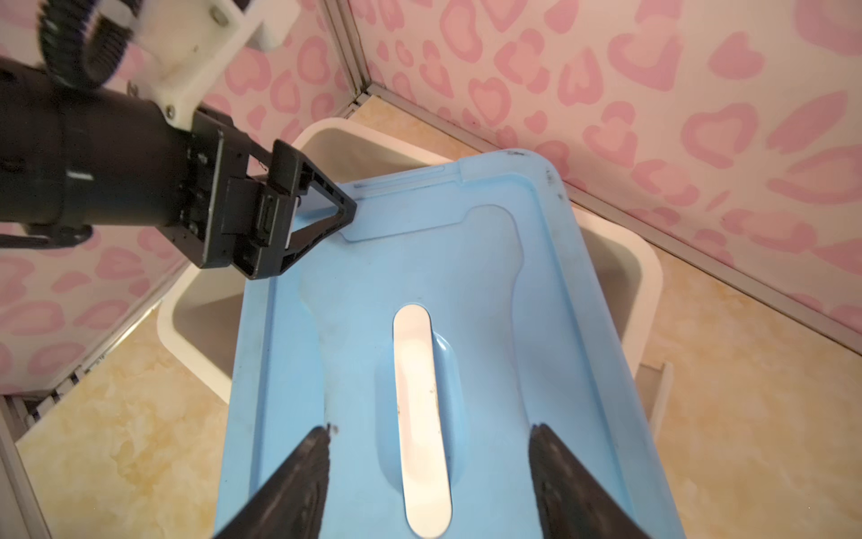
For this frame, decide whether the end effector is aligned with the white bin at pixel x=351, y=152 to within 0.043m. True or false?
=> false
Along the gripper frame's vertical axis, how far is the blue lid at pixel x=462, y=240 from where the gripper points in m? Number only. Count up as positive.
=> 0.007
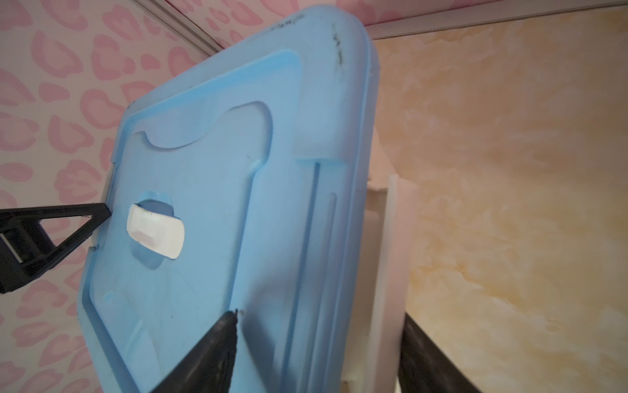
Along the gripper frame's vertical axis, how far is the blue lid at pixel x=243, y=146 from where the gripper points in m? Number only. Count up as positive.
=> 0.057
